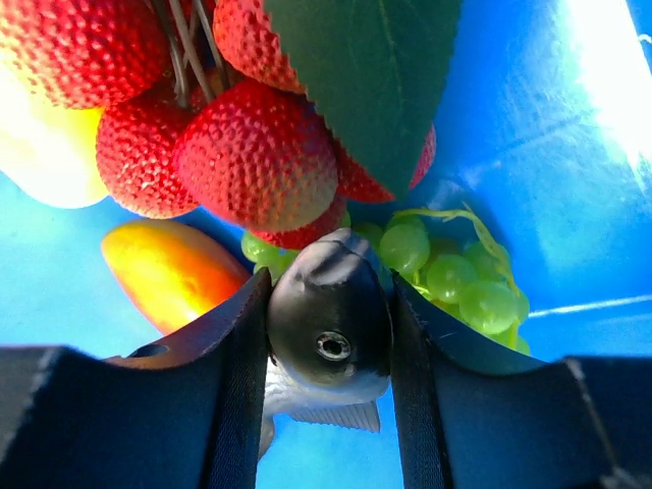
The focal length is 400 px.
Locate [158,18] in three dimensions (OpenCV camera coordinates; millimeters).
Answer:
(-43, -57, 106)

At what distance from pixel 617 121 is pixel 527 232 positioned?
0.161ft

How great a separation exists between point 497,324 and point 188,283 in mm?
145

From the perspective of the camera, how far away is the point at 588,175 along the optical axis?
0.135 meters

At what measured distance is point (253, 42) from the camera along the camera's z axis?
3.64 inches

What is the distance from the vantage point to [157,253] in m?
0.204

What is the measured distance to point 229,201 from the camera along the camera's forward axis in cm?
10.1

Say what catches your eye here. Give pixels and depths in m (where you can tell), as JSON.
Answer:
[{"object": "green leaf", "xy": [377, 83]}, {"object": "green grapes", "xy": [464, 286], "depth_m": 0.146}, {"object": "mango", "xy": [168, 269], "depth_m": 0.203}, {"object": "grey fish", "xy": [326, 326], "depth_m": 0.106}, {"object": "blue tub", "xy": [550, 153], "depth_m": 0.135}]

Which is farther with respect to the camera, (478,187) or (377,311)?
(478,187)

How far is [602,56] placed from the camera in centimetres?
11.3

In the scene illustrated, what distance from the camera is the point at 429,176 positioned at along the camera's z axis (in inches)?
6.06

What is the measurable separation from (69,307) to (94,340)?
0.074 feet

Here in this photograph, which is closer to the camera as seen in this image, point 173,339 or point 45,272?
point 173,339

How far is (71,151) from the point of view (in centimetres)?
17.6

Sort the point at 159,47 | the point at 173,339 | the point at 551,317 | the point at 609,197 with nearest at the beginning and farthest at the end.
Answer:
1. the point at 173,339
2. the point at 159,47
3. the point at 609,197
4. the point at 551,317

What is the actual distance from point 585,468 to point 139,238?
0.696ft

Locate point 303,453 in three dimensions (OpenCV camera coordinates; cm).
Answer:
(-1.0, 12.2, 22.0)

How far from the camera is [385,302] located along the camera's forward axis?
0.112 metres
